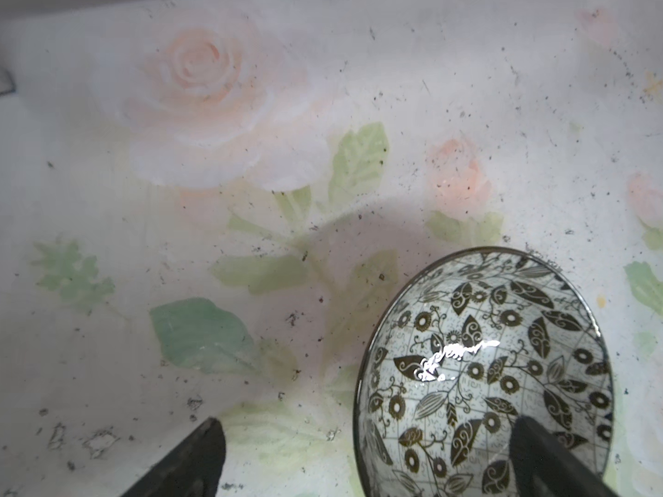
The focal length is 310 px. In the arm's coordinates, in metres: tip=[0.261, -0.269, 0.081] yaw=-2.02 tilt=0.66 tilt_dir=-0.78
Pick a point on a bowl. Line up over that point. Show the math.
Bowl: at (487, 348)
Where the gripper would land: (355, 421)
Offset right in the picture ≈ 0.081 m
Offset up in the picture ≈ 0.017 m
Picture right, in the arm's axes = (cos(yaw), sin(yaw)) = (cos(-2.02), sin(-2.02)) = (-0.434, -0.901)
Picture up, in the arm's axes = (-sin(yaw), cos(yaw)) = (0.901, -0.434)
Move = offset right × picture right + offset up × picture up = 0.081 × (-0.434, -0.901) + 0.017 × (0.901, -0.434) = (-0.020, -0.080) m
New position = tip + move = (0.261, -0.269) + (-0.020, -0.080) = (0.241, -0.349) m
Length of the move = √((-0.020)² + (-0.080)²) = 0.082 m
Lined up to begin with (within 0.02 m)? 0.082 ≥ 0.02, so no
